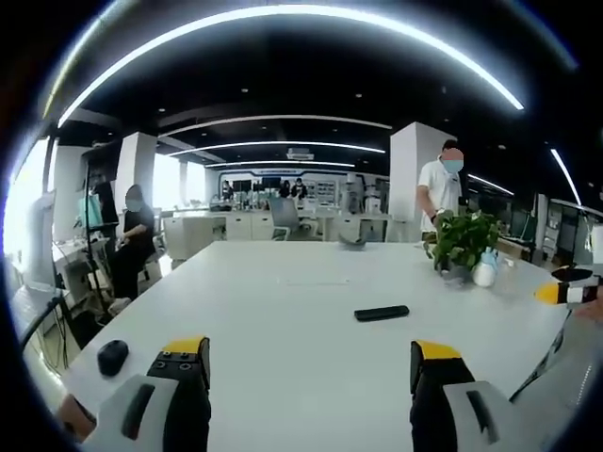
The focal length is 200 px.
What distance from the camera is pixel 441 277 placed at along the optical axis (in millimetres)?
660

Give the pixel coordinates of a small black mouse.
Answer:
(113,356)

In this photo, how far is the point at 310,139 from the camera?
15.267 feet

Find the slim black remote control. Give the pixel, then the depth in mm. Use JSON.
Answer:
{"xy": [382, 313], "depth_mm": 449}

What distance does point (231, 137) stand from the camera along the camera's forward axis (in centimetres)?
427.0

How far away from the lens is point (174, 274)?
630 millimetres

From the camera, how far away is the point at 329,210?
333.0cm

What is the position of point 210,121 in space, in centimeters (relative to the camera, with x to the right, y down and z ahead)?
(-202.4, -239.5, 309.0)

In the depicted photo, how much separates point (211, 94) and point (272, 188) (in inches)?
123.38

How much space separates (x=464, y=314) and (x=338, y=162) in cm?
571.9

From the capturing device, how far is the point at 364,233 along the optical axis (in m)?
2.94

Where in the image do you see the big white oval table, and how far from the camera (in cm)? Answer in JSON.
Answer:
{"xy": [283, 320], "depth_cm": 43.4}

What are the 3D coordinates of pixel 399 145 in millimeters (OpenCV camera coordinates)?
(1545, -1690, 2977)

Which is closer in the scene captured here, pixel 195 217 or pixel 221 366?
pixel 221 366

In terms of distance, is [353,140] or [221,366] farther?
[353,140]

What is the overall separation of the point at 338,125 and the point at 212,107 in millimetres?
2647

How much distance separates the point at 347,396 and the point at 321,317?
229 mm

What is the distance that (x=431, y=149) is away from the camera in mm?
2457

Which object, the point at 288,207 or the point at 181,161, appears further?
the point at 181,161

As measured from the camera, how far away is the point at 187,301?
0.46 meters
